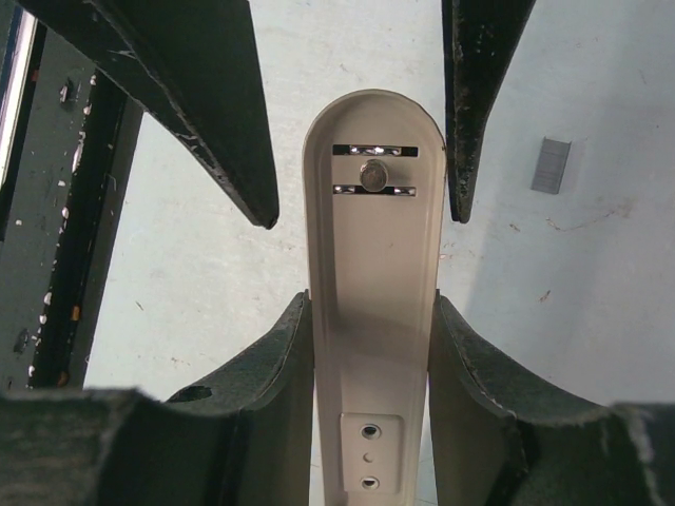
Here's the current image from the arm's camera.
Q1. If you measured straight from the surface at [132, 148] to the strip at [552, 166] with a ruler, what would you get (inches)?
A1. about 9.3 in

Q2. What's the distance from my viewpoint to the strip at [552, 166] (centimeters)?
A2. about 21.5 cm

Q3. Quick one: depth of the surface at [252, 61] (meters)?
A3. about 0.134 m

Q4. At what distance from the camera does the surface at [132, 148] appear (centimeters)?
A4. about 28.1 cm

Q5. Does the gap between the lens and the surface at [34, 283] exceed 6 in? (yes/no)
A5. yes

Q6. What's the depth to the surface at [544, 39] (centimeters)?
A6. about 21.5 cm

